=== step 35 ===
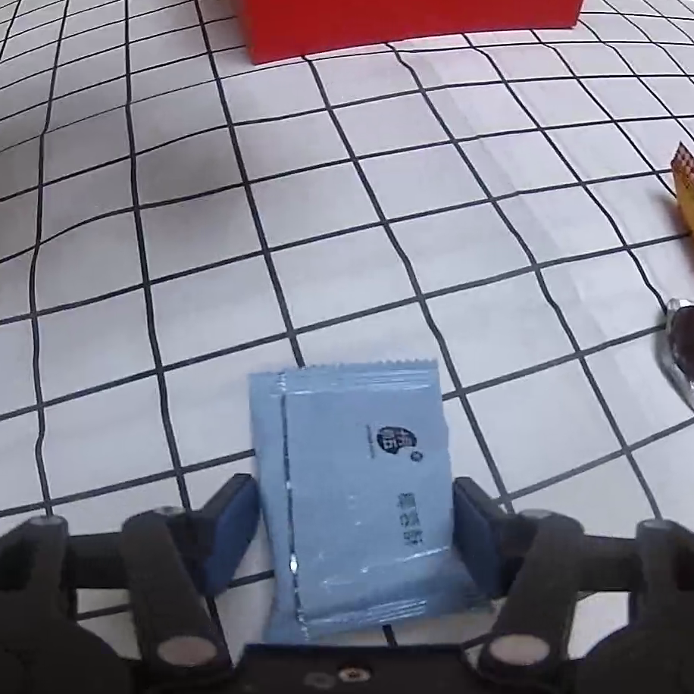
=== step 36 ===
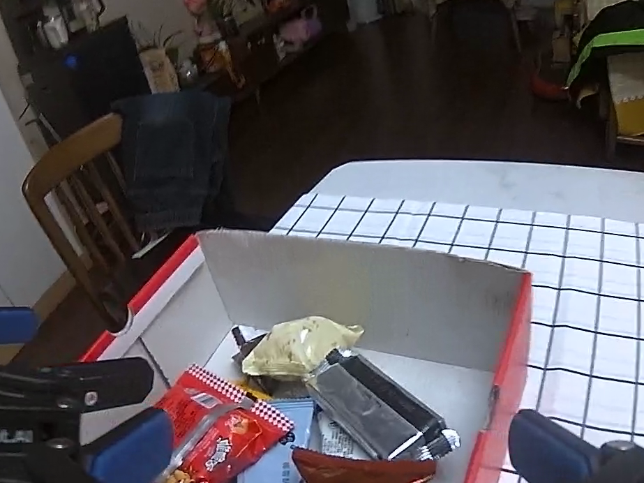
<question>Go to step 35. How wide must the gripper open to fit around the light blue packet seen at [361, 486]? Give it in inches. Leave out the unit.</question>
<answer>1.9</answer>
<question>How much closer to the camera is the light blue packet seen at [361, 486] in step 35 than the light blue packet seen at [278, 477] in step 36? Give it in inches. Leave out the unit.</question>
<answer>7.3</answer>
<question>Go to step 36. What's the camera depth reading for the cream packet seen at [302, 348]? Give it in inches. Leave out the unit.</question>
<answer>14.5</answer>
